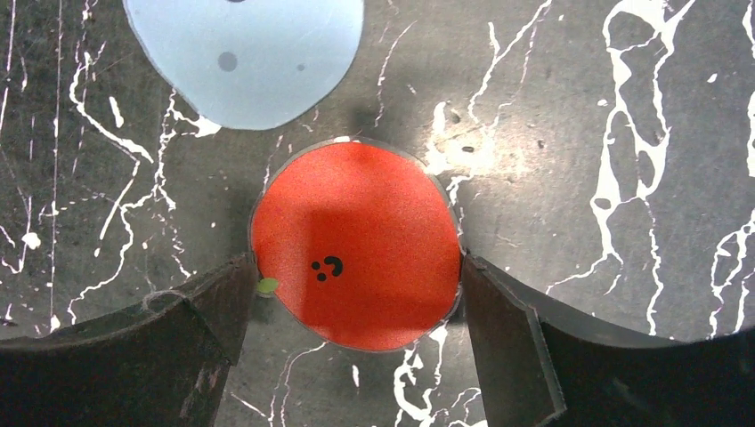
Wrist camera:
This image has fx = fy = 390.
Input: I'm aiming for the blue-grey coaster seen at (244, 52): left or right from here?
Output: Left
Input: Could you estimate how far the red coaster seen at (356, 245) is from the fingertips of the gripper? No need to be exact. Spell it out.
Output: Eight millimetres
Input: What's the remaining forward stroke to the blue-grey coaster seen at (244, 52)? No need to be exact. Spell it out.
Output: Fifty-two millimetres
